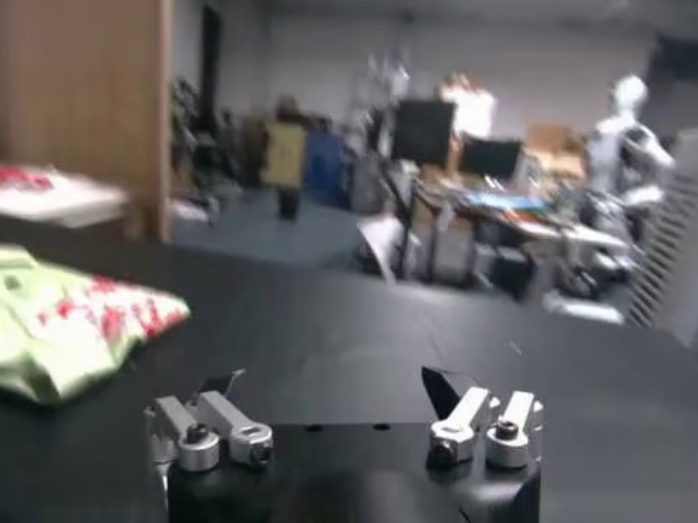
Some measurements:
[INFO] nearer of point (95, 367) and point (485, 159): point (95, 367)
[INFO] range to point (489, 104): 6.76 m
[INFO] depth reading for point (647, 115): 7.62 m
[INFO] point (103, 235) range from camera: 0.79 m
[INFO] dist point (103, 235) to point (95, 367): 0.50 m
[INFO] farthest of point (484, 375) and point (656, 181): point (656, 181)
